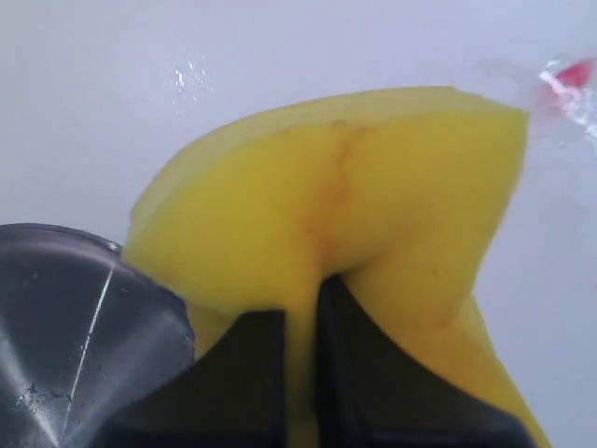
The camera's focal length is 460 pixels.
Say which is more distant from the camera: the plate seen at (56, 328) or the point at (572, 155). plate seen at (56, 328)
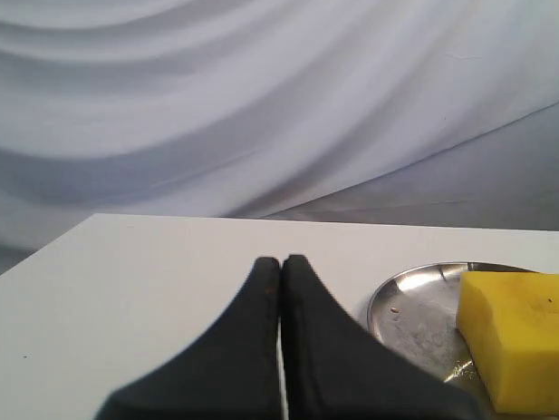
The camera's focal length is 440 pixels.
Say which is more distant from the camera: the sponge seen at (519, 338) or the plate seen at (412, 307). plate
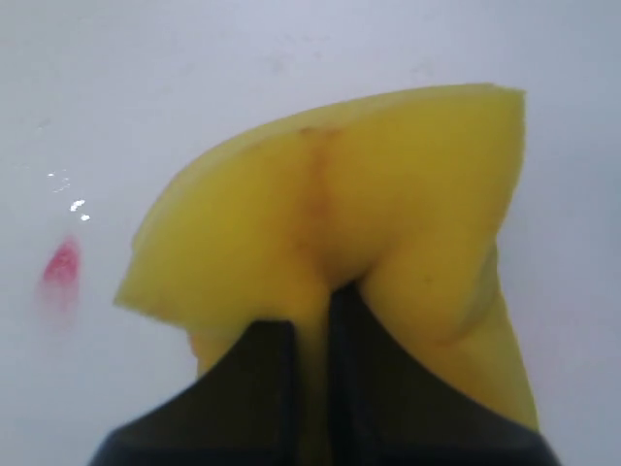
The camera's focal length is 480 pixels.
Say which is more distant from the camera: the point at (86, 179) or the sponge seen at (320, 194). point at (86, 179)
